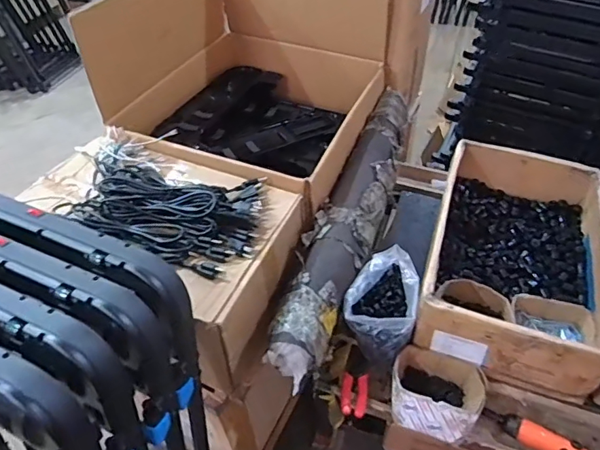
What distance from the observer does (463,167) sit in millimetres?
1218

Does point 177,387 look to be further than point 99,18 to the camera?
No

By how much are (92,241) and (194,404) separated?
0.350 metres

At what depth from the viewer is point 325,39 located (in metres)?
1.372

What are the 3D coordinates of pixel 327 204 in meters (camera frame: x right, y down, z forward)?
(0.062, -0.048, 1.033)

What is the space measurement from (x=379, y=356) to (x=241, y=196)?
1.351ft

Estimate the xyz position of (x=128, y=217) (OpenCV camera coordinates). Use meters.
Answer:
(-0.330, -0.017, 0.935)

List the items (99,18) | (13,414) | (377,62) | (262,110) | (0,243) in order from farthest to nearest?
(262,110) → (377,62) → (99,18) → (0,243) → (13,414)

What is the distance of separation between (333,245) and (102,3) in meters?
0.711

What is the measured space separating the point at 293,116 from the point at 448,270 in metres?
0.679

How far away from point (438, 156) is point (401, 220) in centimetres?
93.2

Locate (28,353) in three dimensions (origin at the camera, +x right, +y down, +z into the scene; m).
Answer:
(-0.335, 0.155, 0.624)

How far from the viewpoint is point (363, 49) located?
52.19 inches

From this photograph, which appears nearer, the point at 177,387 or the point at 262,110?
the point at 177,387

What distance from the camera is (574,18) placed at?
153.7 cm

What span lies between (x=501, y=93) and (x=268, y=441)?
4.843 feet

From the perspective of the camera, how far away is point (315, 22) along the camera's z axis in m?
1.351

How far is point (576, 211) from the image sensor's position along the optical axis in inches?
45.37

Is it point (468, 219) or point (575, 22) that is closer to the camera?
point (468, 219)

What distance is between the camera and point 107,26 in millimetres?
1016

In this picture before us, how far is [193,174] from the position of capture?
102.4 centimetres

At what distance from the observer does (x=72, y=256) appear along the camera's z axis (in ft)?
2.356

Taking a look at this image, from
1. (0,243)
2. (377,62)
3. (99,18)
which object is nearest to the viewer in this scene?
(0,243)
